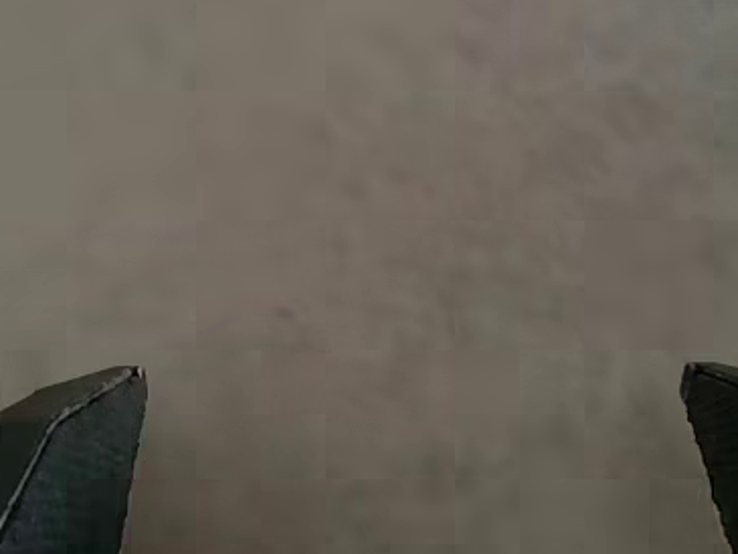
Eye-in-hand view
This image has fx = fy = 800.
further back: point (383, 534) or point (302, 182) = point (302, 182)
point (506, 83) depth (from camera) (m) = 0.156
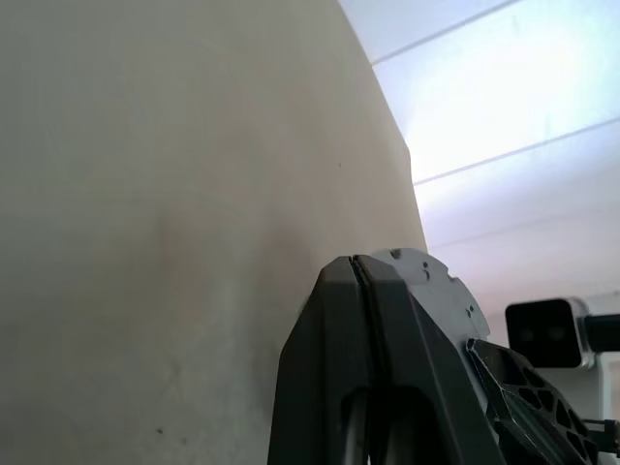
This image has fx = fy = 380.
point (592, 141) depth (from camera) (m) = 0.841
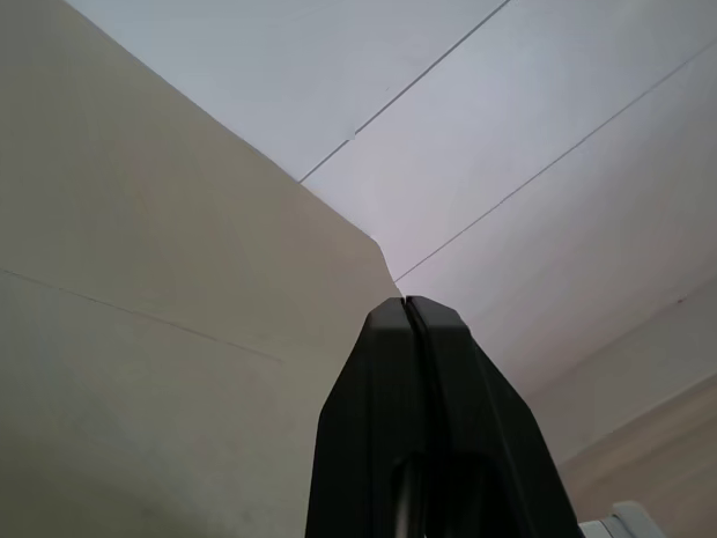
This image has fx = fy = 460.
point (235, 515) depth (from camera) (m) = 0.239
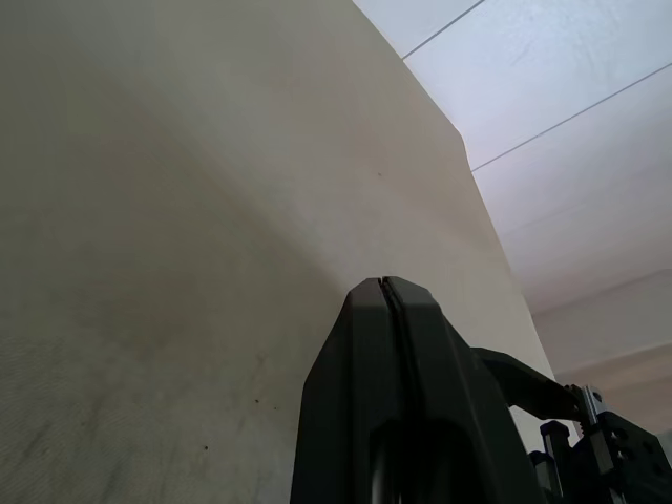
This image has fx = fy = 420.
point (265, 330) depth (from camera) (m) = 0.176
